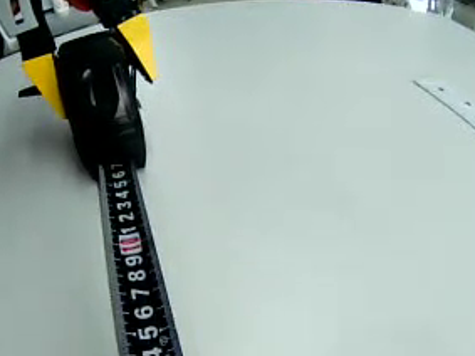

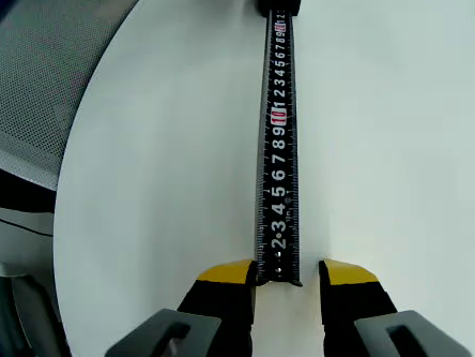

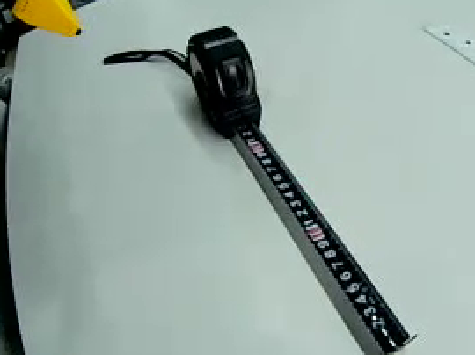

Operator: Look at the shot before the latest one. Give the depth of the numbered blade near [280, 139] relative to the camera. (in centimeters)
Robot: The numbered blade near [280, 139] is at a depth of 13.8 cm.
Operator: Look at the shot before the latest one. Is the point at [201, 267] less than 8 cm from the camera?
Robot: no
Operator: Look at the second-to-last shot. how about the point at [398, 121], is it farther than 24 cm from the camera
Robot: no
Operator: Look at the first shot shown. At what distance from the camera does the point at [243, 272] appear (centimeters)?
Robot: Relative to the camera, the point at [243, 272] sits at a depth of 17.0 cm.
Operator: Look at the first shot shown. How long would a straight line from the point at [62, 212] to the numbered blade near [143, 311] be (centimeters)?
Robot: The actual distance between the point at [62, 212] and the numbered blade near [143, 311] is close to 10.4 cm.
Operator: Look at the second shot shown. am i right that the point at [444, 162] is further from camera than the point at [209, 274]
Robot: yes
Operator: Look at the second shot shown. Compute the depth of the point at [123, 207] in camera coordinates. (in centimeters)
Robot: The camera sees the point at [123, 207] at a depth of 17.1 cm.
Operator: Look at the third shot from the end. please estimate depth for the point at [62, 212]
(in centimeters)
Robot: The distance between the lens and the point at [62, 212] is 20.3 cm.
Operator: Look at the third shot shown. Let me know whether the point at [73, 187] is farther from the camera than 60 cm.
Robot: no
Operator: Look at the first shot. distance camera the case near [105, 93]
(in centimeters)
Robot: The range from the camera to the case near [105, 93] is 19.8 cm.
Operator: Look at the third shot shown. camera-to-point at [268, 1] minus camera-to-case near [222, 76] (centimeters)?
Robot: Relative to the camera, the point at [268, 1] is deeper than the case near [222, 76] by 22.9 cm.
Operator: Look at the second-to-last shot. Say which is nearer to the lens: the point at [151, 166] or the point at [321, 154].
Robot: The nearer to the camera, of the point at [151, 166] and the point at [321, 154], is the point at [321, 154].
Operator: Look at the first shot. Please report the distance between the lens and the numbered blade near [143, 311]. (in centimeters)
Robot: The picture puts the numbered blade near [143, 311] at a depth of 13.6 cm.
